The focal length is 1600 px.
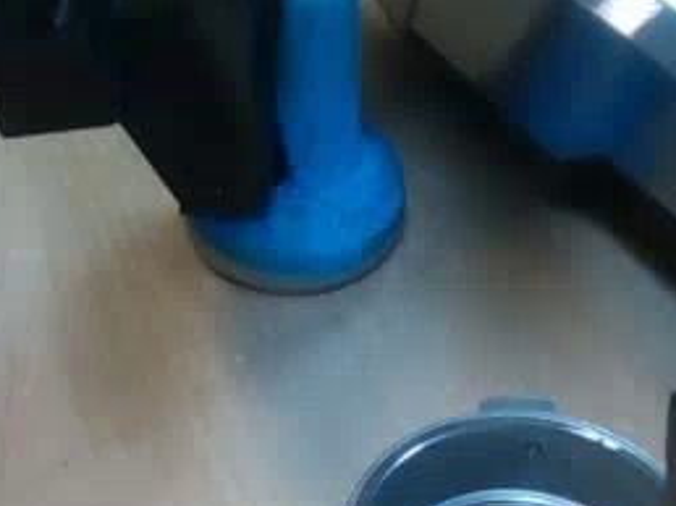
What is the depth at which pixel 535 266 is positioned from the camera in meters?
0.360

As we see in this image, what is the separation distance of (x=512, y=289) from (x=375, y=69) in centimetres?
7.7

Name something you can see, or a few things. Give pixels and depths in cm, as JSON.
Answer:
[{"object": "tamper", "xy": [323, 179], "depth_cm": 34.3}]

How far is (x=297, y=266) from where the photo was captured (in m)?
0.342

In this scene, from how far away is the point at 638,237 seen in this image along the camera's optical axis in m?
0.365

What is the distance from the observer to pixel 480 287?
35.5 cm

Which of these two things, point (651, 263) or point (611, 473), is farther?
point (651, 263)

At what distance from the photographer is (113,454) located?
1.059ft

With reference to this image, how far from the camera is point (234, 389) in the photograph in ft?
1.097

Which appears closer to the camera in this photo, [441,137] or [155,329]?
[155,329]

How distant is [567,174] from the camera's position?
378 mm

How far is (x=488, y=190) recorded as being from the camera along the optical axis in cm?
37.5

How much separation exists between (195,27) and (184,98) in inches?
0.81

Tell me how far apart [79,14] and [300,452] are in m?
0.118

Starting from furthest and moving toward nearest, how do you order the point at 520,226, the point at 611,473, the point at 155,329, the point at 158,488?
the point at 520,226
the point at 155,329
the point at 158,488
the point at 611,473

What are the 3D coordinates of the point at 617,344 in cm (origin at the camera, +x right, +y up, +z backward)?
(5.8, -1.9, -34.5)

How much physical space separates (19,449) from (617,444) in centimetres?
11.9

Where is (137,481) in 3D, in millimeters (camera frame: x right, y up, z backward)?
(-40, -46, -319)
